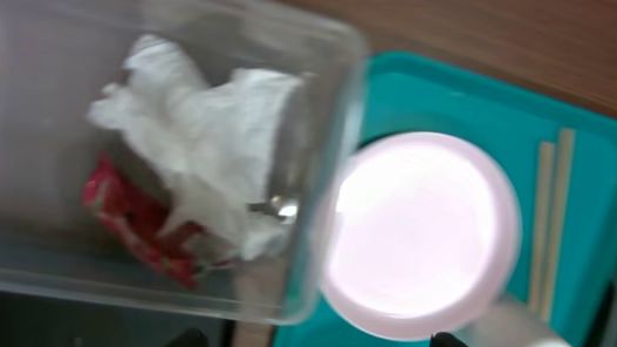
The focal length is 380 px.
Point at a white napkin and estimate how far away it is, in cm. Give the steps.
Location: (198, 129)
Edges: (89, 115), (270, 167)
Apparent size = √((270 - 89)² + (167 - 115)²) = 188 px
Physical size ≈ 13.3 cm
Distance from the camera = focal length · physical size / apparent size = 380 · 13.3 / 188 = 26.9 cm
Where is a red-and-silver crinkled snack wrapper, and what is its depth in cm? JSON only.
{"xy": [130, 212], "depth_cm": 26.5}
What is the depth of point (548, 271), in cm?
37.2
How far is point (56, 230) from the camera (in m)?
0.307
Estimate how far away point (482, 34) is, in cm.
32.7
